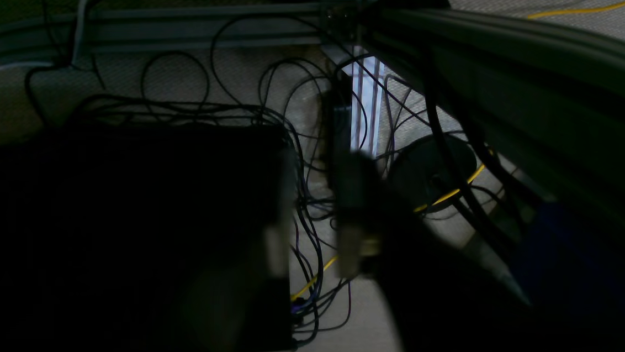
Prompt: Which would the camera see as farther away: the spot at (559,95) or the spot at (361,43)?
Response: The spot at (361,43)

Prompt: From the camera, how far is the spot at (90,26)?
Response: 0.503 m

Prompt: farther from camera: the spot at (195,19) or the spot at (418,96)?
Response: The spot at (418,96)

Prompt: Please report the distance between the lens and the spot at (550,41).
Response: 0.144 m

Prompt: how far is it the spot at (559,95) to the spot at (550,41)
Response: 0.030 m

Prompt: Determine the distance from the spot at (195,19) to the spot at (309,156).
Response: 0.337 m

